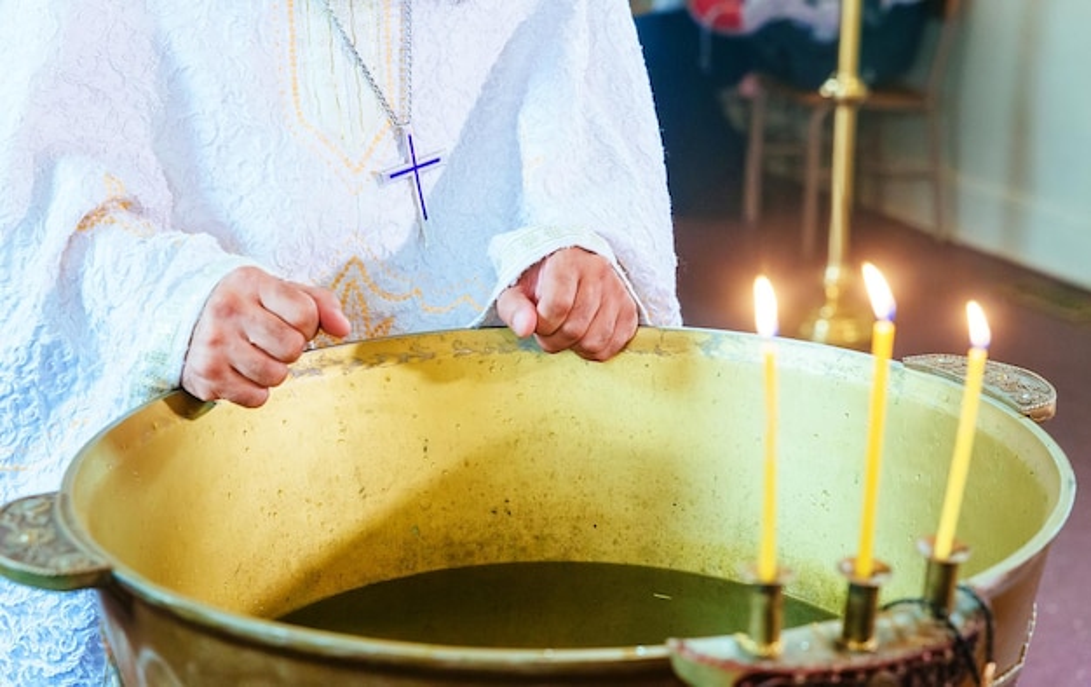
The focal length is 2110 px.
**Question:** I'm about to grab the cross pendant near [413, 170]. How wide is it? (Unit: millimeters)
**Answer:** 53 mm

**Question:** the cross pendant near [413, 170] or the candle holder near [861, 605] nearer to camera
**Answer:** The candle holder

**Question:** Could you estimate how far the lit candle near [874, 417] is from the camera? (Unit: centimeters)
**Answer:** 108.7 cm

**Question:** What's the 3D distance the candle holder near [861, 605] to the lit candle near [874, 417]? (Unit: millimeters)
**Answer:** 97 mm

